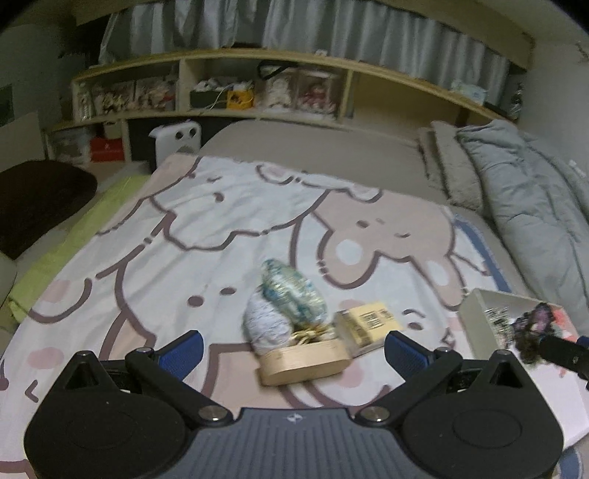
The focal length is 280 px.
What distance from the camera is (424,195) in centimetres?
72.5

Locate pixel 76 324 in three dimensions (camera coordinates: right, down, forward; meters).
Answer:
(-0.248, 0.063, 0.236)

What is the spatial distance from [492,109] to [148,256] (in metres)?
1.50

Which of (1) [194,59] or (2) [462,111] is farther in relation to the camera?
(2) [462,111]

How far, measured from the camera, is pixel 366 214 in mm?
534

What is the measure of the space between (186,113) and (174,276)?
99.1cm

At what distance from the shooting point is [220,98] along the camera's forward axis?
100.4 cm

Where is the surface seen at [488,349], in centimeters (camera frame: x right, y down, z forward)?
(25.2, 10.4, 28.0)

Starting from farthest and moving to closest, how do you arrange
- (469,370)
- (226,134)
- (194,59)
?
(194,59) → (226,134) → (469,370)

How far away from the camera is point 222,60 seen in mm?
1024

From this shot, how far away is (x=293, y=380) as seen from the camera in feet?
0.83

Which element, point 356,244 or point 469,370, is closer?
point 469,370

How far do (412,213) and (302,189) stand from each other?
0.824 ft

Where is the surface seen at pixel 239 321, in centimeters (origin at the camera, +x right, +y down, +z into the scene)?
(-6.3, 6.0, 30.9)

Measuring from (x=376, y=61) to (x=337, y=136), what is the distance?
58.3cm

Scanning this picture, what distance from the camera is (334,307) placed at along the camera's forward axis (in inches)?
13.74

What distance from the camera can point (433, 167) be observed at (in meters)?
0.84

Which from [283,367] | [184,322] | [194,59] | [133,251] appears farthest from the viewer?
[194,59]

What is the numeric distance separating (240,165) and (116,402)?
0.61m

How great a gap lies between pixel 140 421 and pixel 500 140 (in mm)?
1003

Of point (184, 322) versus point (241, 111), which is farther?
point (241, 111)

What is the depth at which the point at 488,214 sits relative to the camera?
0.70m

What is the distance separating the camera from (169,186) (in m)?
0.50
